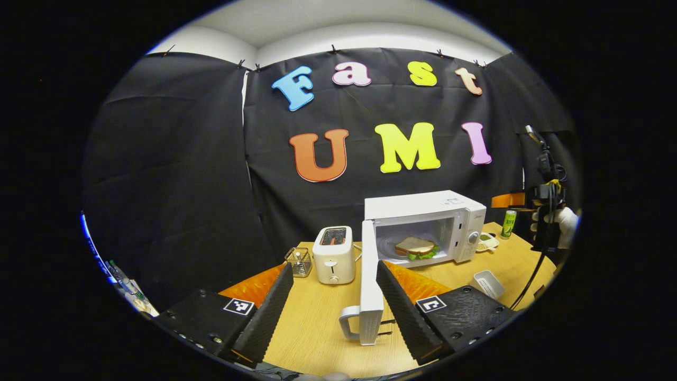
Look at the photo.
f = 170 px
1. Give me the range from the camera to the sandwich at 416,246. Give it in inches.
Approximately 19.6 inches
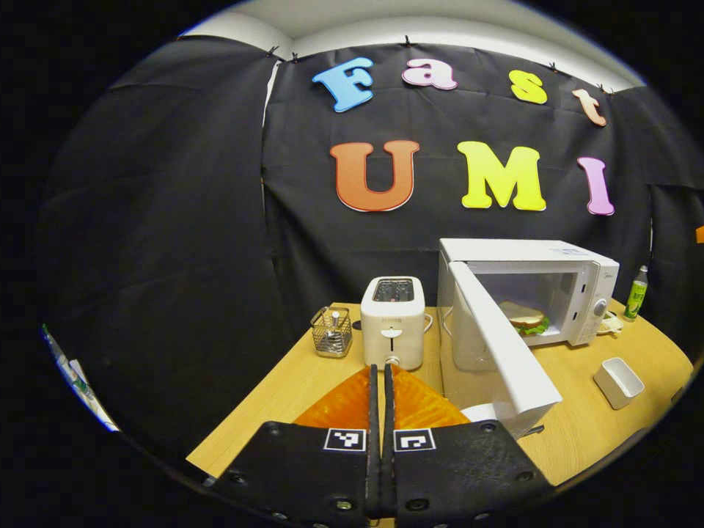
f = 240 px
2. Give me the range from the camera to the sandwich at 524,317. Give it in inches.
Approximately 15.0 inches
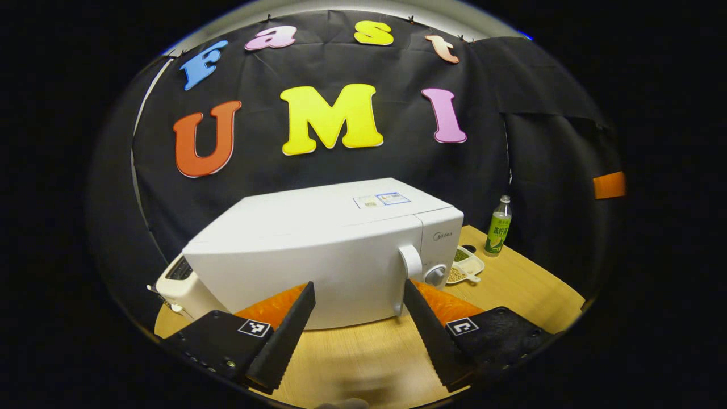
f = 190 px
3. Give me the range from the camera to the point at 348,86. Give it in inches.
Approximately 19.8 inches
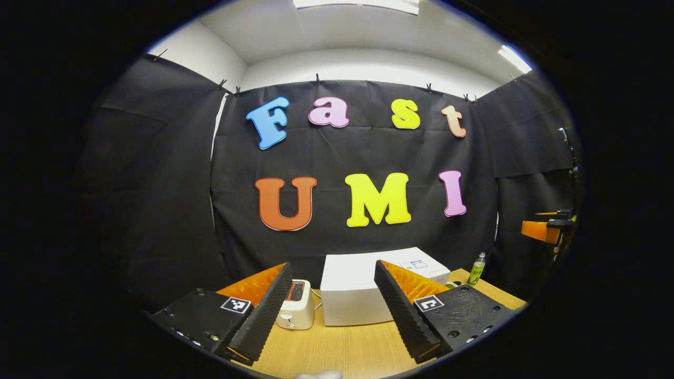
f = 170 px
4. Give me the range from the camera to the white toaster at 297,305. Give it in inches.
Approximately 14.5 inches
